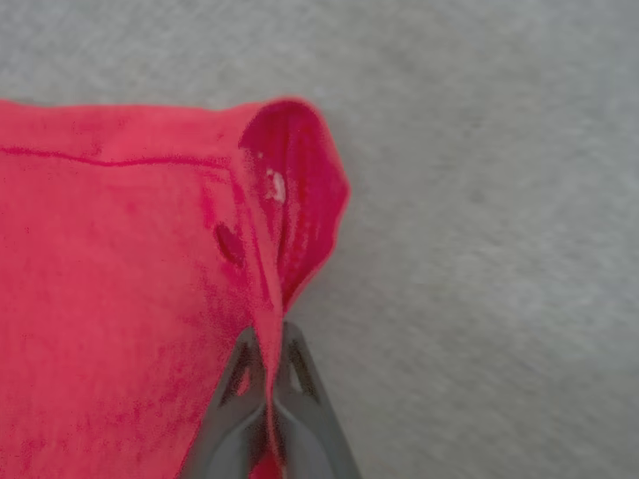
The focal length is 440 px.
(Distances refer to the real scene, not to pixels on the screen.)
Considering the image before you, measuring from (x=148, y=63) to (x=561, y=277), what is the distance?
0.136 meters

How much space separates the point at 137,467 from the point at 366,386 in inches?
2.57

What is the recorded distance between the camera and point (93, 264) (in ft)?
0.392

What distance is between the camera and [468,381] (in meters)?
0.125

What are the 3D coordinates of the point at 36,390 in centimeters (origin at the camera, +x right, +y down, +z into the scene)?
(-8.0, 4.3, 11.1)

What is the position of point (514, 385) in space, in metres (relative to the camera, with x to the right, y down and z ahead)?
(0.054, 0.041, 0.127)

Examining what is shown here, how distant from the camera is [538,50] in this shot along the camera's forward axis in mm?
151

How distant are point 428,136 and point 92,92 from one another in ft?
0.327

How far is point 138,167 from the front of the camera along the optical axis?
0.120m

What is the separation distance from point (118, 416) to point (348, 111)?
0.361ft

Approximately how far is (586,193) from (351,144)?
0.242ft

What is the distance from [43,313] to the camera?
115mm

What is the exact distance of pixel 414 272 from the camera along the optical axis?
12.7 centimetres

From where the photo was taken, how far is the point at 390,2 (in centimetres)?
14.3

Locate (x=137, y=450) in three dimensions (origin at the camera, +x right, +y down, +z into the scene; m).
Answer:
(-0.049, 0.058, 0.110)

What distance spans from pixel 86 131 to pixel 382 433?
11.9cm

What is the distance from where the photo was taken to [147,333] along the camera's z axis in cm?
11.7

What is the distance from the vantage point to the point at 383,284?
0.410 ft
